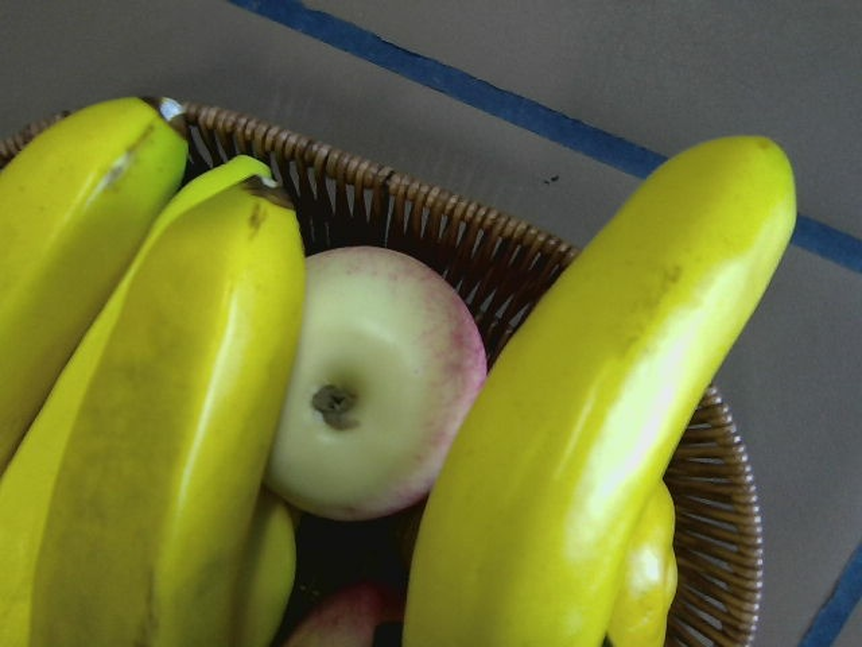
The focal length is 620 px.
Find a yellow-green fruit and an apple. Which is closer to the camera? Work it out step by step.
Yellow-green fruit: pixel (575, 423), depth ~ 10.8 cm
Apple: pixel (391, 364), depth ~ 15.9 cm
Depths: 10.8 < 15.9
Answer: yellow-green fruit
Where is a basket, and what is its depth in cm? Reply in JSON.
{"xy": [501, 262], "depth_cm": 19.3}
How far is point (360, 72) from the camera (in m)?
0.230
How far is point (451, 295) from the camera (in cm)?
17.9
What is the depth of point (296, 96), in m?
0.235
